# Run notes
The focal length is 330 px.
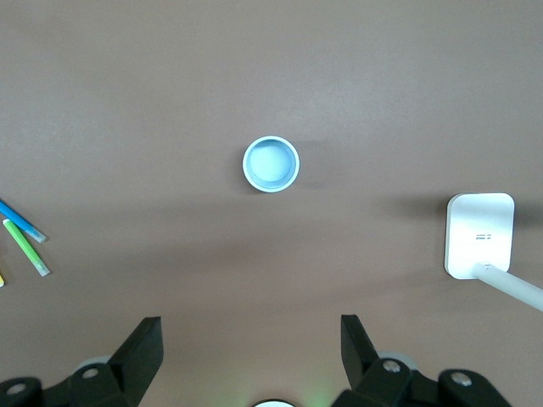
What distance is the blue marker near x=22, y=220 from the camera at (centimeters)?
about 63.1 cm
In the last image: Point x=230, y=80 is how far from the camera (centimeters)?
about 59.1 cm
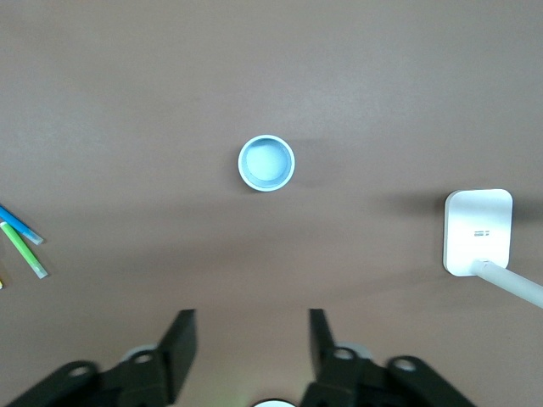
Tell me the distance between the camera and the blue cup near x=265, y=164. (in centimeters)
about 60.5 cm
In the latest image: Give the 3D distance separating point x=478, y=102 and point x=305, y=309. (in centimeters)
about 50.8 cm
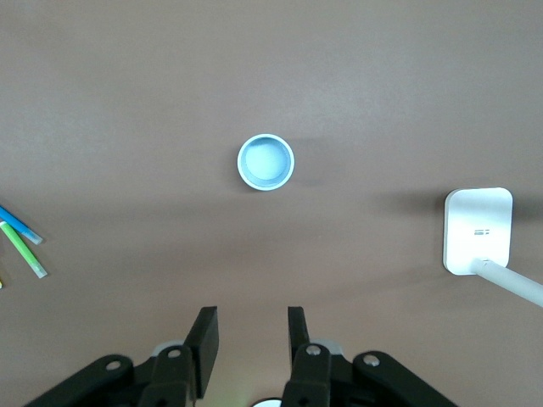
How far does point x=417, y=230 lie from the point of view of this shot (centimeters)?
about 62.9 cm
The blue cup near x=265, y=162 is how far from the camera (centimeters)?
about 60.3 cm
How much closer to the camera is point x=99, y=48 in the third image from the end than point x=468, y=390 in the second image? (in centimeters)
10.3 cm
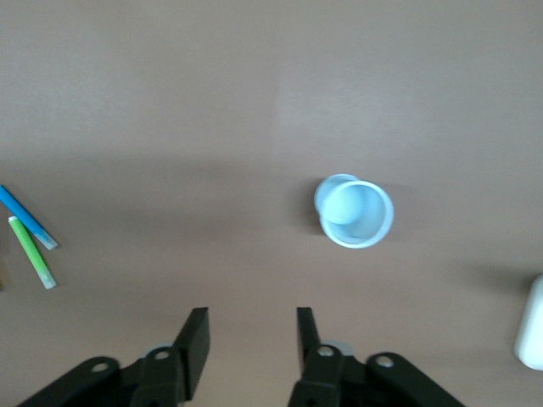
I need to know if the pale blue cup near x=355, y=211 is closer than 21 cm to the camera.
no
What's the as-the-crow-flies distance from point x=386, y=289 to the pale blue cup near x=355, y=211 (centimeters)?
about 14.6 cm
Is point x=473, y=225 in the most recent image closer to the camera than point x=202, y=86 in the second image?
yes
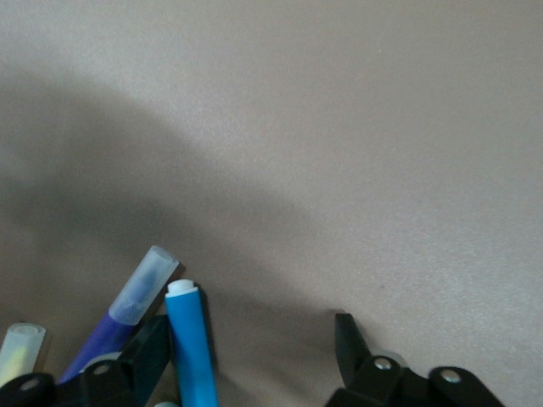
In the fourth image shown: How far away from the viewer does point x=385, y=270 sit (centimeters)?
about 53.1 cm
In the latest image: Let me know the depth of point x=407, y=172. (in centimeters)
about 15.1 cm
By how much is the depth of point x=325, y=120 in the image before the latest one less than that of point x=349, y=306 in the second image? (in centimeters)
17.7 cm
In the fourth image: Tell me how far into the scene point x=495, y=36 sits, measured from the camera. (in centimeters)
about 45.4 cm
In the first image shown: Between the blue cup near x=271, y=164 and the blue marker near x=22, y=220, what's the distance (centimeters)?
about 49.6 cm
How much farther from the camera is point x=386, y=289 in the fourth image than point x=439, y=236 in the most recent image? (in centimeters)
39.2 cm
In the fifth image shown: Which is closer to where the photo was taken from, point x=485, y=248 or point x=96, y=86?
point x=485, y=248
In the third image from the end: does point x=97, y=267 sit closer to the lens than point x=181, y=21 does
no
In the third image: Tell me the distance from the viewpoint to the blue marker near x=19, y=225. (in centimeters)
about 62.9 cm
